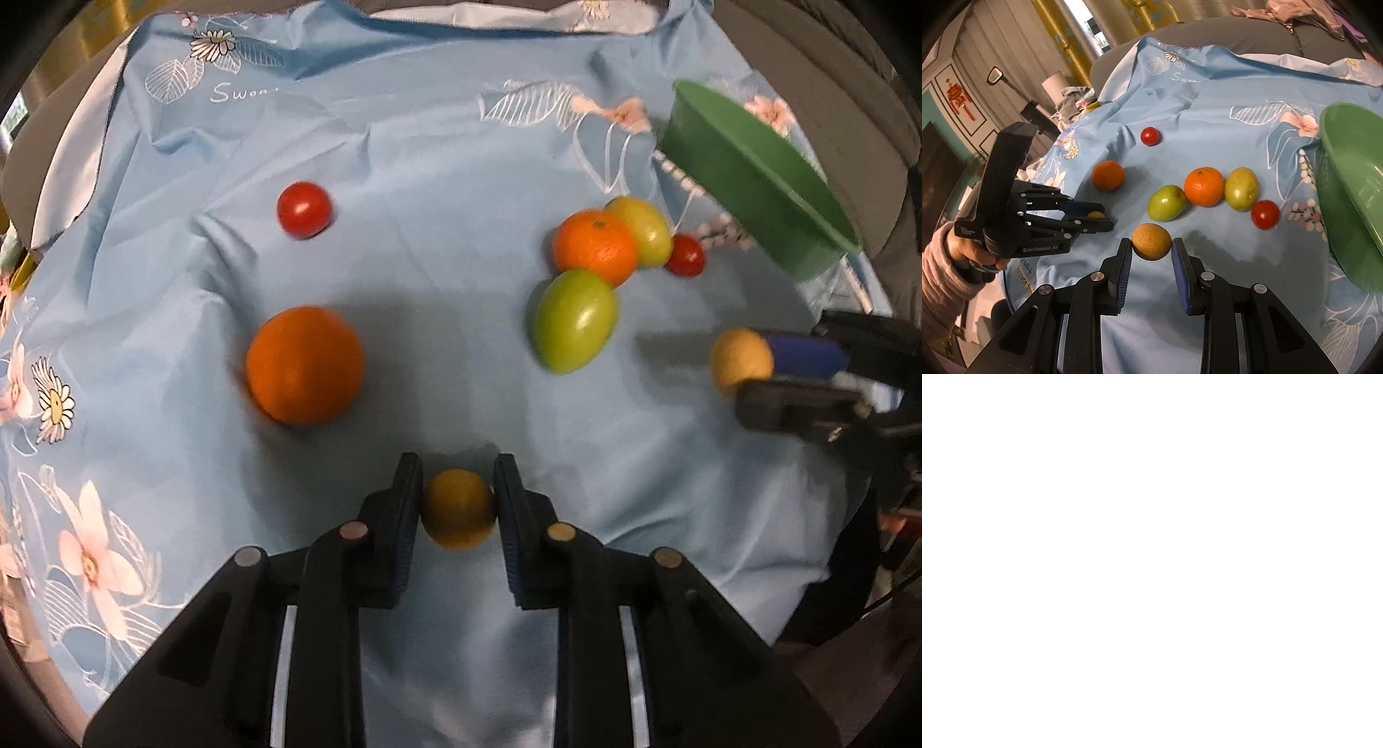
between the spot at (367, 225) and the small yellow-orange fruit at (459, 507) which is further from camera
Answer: the spot at (367, 225)
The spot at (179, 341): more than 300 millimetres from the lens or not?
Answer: nope
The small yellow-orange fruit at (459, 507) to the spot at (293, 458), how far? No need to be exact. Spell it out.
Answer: sixty-one millimetres
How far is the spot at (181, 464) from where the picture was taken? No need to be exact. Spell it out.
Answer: one hundred seventeen millimetres
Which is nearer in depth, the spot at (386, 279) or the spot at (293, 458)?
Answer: the spot at (293, 458)
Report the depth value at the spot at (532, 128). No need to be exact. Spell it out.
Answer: two hundred seven millimetres
